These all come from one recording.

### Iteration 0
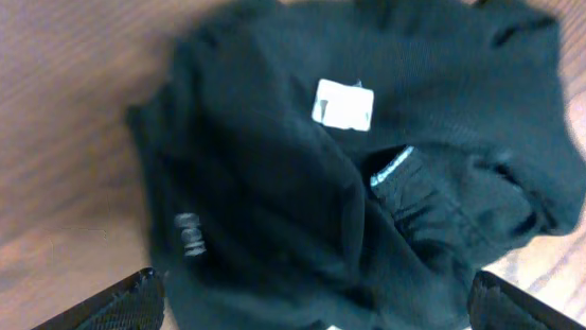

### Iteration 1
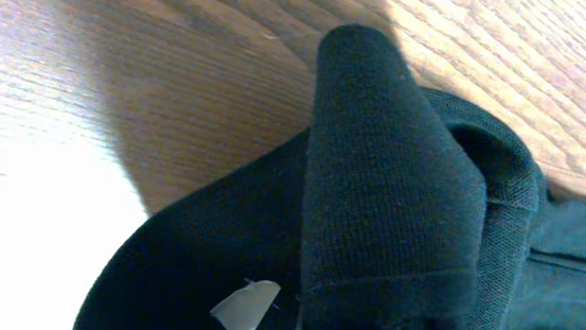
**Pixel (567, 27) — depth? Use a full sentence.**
Seen from the camera, pixel (567, 27) lies at a depth of 24 cm.

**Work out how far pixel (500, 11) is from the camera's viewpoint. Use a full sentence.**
The distance from the camera to pixel (500, 11) is 22 cm.

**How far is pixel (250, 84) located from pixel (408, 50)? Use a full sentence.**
Going straight from pixel (250, 84) to pixel (408, 50) covers 10 cm.

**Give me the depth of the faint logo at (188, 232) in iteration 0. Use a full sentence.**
The picture puts the faint logo at (188, 232) in iteration 0 at a depth of 16 cm.

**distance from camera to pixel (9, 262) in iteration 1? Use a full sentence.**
The range from the camera to pixel (9, 262) in iteration 1 is 15 cm.

